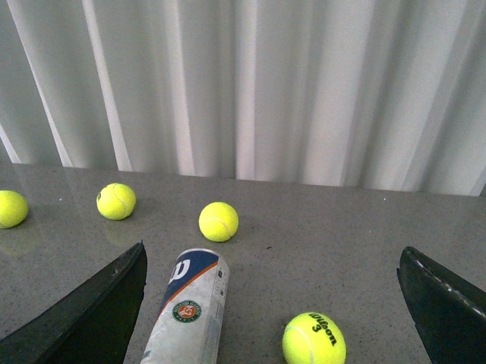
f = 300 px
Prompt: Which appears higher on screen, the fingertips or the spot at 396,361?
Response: The fingertips

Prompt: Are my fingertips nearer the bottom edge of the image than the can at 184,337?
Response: No

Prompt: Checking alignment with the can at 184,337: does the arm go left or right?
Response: Left

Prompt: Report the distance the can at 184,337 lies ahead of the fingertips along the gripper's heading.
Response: Approximately 0.104 m

